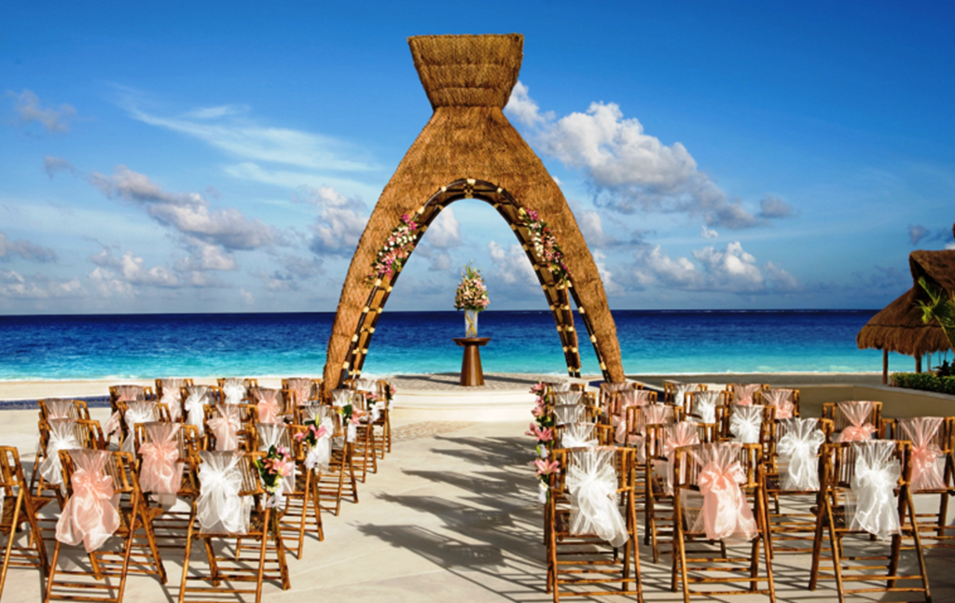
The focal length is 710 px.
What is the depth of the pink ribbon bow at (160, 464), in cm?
472.3
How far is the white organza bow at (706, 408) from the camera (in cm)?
708.6
